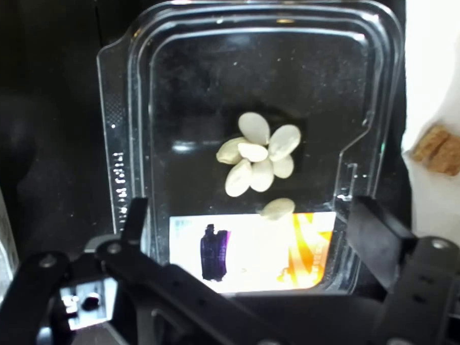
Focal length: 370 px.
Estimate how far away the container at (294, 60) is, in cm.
18.9
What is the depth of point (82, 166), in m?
0.186
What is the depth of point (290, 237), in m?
0.211
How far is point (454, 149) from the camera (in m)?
0.195
